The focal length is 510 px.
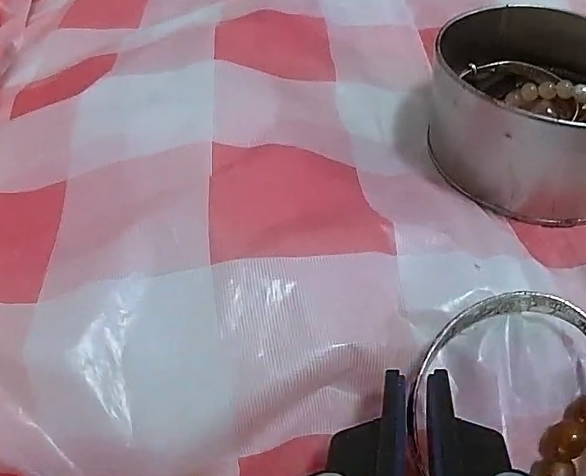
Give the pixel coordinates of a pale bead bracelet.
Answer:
[556, 94]

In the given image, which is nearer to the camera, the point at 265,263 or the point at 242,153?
the point at 265,263

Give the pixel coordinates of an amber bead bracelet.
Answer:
(576, 423)

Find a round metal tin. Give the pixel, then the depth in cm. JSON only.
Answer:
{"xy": [543, 168], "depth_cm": 15.9}

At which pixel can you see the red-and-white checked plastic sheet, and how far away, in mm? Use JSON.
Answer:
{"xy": [125, 217], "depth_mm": 154}

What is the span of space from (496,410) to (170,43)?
210mm

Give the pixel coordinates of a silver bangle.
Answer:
(527, 304)

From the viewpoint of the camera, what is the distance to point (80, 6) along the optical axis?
0.30 metres

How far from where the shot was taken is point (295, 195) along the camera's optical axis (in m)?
0.16

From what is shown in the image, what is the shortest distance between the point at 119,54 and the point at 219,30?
2.19 inches

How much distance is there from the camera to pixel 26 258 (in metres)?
0.15

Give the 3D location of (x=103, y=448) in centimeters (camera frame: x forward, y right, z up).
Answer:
(12.0, -5.3, -5.4)

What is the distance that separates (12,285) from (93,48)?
17.3cm

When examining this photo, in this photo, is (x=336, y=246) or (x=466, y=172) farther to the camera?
(x=466, y=172)

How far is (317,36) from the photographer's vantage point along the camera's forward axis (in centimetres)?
24.1

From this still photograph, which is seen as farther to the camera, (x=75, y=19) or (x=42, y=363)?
(x=75, y=19)

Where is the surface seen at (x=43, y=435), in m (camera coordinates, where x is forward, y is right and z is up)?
(0.120, -0.072, -0.052)

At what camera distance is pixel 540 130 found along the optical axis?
15.0 centimetres

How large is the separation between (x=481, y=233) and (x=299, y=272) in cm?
7.2

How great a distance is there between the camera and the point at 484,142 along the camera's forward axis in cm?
16.8

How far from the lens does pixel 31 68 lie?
25.8 cm

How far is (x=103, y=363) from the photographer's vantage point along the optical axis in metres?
0.13
